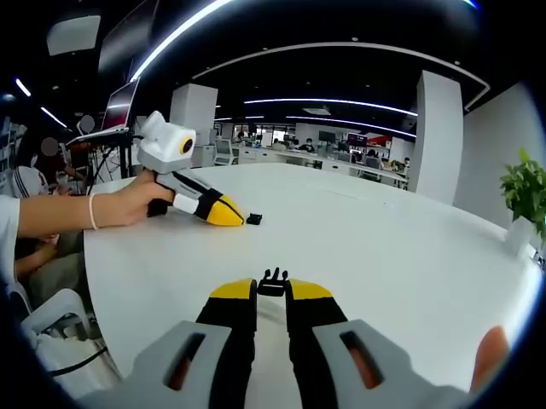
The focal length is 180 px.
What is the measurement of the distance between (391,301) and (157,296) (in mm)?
234

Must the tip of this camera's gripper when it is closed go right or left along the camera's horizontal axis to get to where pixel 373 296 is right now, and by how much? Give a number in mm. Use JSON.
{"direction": "right", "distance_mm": 96}

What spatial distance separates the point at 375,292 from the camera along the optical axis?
0.154 meters

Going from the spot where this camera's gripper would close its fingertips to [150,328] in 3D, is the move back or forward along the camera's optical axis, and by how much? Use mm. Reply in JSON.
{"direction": "back", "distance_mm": 40}

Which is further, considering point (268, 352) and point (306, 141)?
point (306, 141)

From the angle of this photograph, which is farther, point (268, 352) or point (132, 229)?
point (132, 229)

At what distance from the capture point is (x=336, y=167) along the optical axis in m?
2.223

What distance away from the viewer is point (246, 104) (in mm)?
4830

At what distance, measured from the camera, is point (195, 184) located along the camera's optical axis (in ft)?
0.840

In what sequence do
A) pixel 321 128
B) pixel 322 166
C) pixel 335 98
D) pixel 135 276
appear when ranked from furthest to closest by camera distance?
1. pixel 321 128
2. pixel 335 98
3. pixel 322 166
4. pixel 135 276

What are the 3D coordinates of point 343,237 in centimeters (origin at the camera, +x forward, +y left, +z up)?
(27.0, -11.4, -5.8)

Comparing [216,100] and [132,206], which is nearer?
[132,206]

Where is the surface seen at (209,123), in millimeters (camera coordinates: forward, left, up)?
(4046, 1610, 1985)

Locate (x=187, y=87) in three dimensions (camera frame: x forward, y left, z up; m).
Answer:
(3.390, 2.119, 2.845)

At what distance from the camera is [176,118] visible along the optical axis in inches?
148.17

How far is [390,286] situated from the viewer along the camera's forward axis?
0.161 m

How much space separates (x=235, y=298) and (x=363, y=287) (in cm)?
15.1

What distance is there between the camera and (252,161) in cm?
288.3

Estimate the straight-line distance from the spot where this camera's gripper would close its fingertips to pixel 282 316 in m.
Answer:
0.041

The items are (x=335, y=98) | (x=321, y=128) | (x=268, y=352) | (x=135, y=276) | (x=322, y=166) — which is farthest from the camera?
(x=321, y=128)

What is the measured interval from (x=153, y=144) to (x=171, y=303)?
19.9 centimetres

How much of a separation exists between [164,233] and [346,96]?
4654 millimetres

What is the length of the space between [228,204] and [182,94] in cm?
478.6

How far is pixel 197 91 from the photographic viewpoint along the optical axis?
11.665 ft

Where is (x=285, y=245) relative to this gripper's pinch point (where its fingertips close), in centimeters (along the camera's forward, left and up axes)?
(10.7, -0.6, -0.4)

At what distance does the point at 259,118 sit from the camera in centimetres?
490.7

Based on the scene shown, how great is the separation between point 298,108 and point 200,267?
17.405 feet
